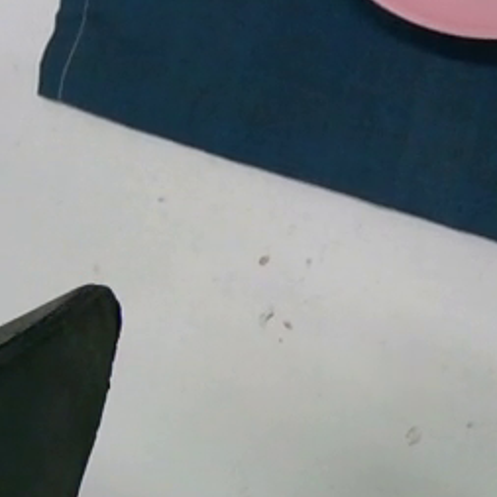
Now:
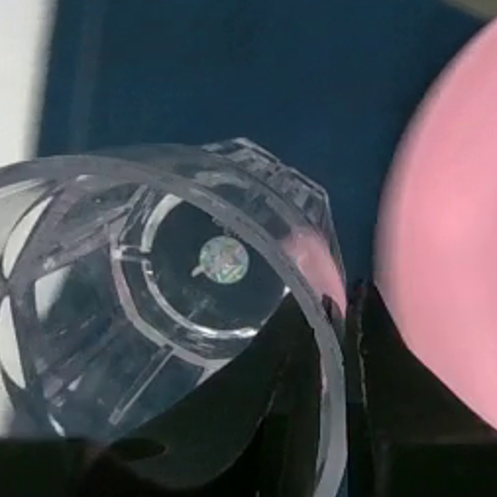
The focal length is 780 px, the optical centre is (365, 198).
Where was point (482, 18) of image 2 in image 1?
out of view
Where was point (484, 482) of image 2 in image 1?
on the gripper
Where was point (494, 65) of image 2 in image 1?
out of view
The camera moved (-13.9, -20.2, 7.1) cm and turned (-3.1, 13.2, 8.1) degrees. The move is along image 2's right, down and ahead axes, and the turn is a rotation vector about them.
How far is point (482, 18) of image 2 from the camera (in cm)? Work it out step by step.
Same point in image 1: out of view, so can't triangulate
Depth ≈ 27.0 cm
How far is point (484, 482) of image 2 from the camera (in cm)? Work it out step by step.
Same point in image 1: it moves with the camera, so can't triangulate
Depth ≈ 3.3 cm
